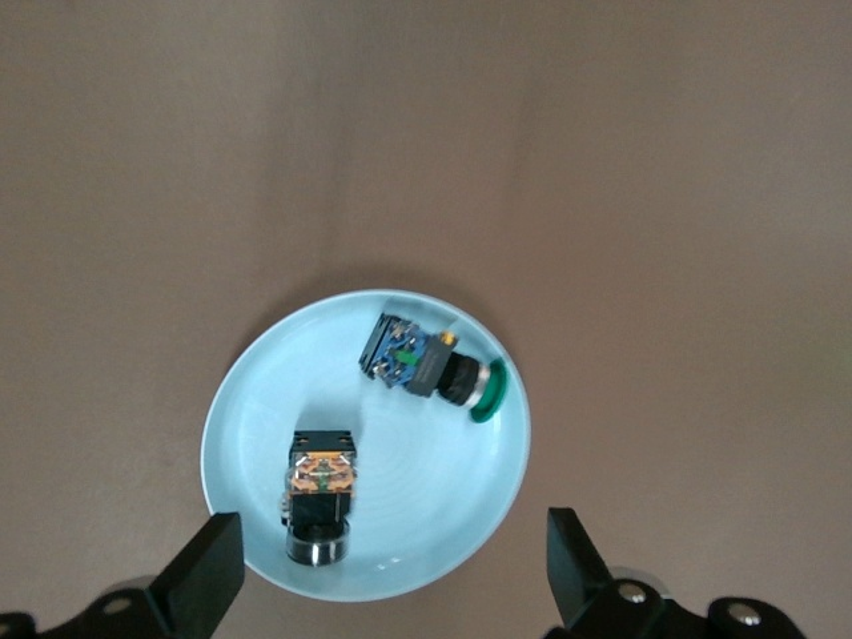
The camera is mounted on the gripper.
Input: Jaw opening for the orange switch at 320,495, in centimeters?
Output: 3.4 cm.
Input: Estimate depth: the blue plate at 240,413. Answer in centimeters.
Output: 28.3 cm.
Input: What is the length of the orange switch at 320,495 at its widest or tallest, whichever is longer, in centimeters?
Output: 6.9 cm.
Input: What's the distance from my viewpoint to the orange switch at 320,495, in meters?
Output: 0.268 m.
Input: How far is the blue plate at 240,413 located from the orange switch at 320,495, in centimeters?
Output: 6.4 cm.
